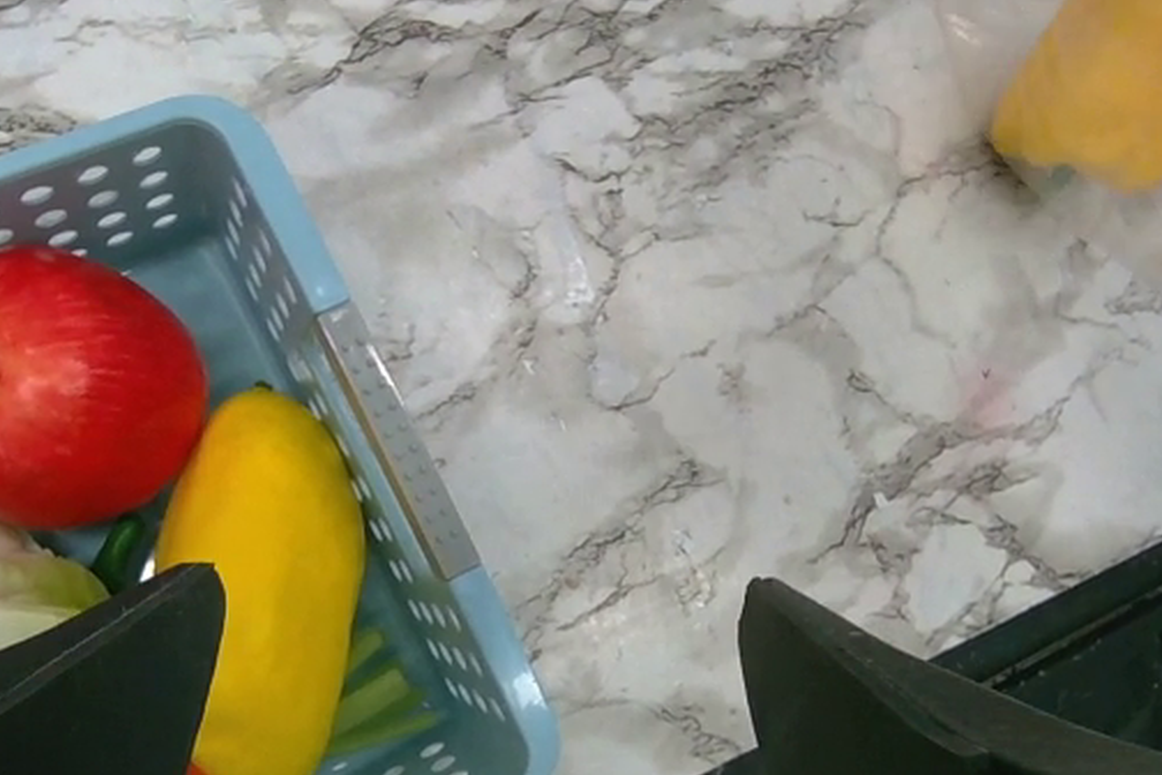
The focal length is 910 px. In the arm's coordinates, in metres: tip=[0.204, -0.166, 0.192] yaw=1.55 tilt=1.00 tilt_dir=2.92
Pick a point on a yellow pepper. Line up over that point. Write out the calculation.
Yellow pepper: pixel (1112, 100)
Spot straight below the gripper: (366, 586)
Gap right in the picture ≈ 0.280 m
Gap up in the picture ≈ 0.183 m
Picture right, in the arm's axes = (cos(yaw), sin(yaw)) = (cos(1.55), sin(1.55)) = (0.021, 1.000)
Picture up, in the arm's axes = (-sin(yaw), cos(yaw)) = (-1.000, 0.021)
Move = gap right × picture right + gap up × picture up = 0.280 × (0.021, 1.000) + 0.183 × (-1.000, 0.021) = (-0.177, 0.284) m
Goal = tip + move = (0.204, -0.166) + (-0.177, 0.284) = (0.027, 0.118) m
Distance to move = √((-0.177)² + 0.284²) = 0.335 m
Lined up before the move (within 0.02 m)? 0.335 ≥ 0.02, so no
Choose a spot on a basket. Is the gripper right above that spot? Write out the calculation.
Basket: pixel (174, 192)
Spot straight below the gripper: (366, 586)
Gap right in the picture ≈ -0.058 m
Gap up in the picture ≈ 0.116 m
Picture right, in the arm's axes = (cos(yaw), sin(yaw)) = (cos(1.55), sin(1.55)) = (0.021, 1.000)
Picture up, in the arm's axes = (-sin(yaw), cos(yaw)) = (-1.000, 0.021)
Move = gap right × picture right + gap up × picture up = -0.058 × (0.021, 1.000) + 0.116 × (-1.000, 0.021) = (-0.117, -0.056) m
Goal = tip + move = (0.204, -0.166) + (-0.117, -0.056) = (0.087, -0.222) m
Distance to move = √((-0.117)² + (-0.056)²) = 0.130 m
Lined up (within 0.02 m)? 0.130 ≥ 0.02, so no
